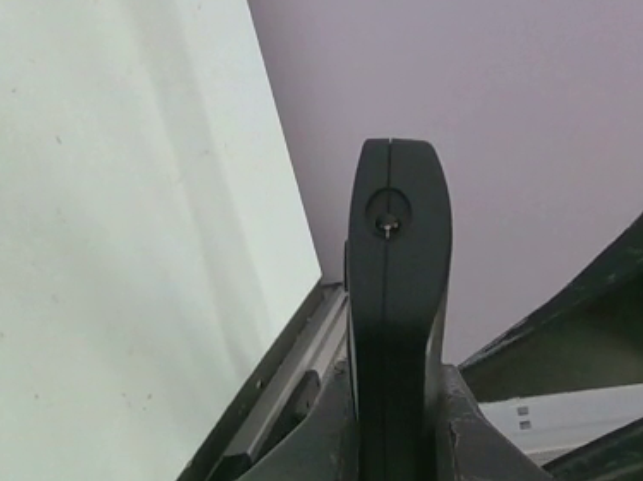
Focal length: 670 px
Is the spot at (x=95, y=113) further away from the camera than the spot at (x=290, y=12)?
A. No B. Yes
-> A
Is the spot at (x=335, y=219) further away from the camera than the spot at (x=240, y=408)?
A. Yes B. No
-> A
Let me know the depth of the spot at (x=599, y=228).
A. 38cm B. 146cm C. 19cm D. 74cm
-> D
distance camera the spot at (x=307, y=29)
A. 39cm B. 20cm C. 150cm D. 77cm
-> D
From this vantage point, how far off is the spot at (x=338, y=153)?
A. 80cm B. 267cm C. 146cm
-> A
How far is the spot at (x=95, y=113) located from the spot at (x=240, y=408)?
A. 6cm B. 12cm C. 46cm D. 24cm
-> D
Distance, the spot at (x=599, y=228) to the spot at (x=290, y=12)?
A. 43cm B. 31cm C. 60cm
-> A
